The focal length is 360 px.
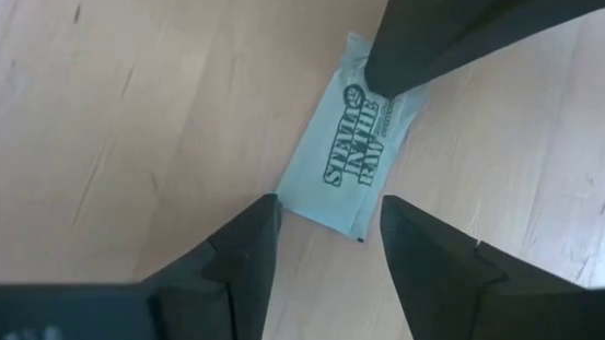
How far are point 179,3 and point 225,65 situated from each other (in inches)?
0.83

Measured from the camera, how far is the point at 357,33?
0.384ft

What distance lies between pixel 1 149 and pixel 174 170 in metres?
0.042

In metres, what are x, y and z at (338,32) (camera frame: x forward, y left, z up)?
(0.115, -0.012, 0.046)

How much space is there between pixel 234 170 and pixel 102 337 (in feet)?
0.240

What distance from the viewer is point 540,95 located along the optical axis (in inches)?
5.76

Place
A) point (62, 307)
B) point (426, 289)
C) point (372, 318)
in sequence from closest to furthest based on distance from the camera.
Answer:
point (62, 307), point (426, 289), point (372, 318)

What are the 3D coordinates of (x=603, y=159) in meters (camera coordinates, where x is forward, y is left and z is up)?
(0.164, -0.137, 0.005)

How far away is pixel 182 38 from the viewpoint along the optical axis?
0.098 m

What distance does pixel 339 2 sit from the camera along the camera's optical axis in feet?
0.374

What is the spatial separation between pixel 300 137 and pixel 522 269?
6.8 centimetres

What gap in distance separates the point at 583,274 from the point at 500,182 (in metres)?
0.067

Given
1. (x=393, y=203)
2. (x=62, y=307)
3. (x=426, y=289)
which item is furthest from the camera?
(x=393, y=203)

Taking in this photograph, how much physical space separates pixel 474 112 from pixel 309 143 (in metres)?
0.068

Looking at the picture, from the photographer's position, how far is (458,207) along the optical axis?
0.133 metres

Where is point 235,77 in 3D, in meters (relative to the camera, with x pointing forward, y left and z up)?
(0.104, 0.020, 0.028)

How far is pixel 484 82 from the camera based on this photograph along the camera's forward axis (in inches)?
5.32

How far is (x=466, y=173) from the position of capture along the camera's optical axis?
0.438ft

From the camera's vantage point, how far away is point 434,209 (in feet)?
0.422

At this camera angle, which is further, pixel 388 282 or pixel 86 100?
pixel 388 282

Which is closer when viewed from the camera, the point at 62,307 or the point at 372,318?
the point at 62,307

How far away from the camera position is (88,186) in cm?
9.2

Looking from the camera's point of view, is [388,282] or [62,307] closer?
[62,307]
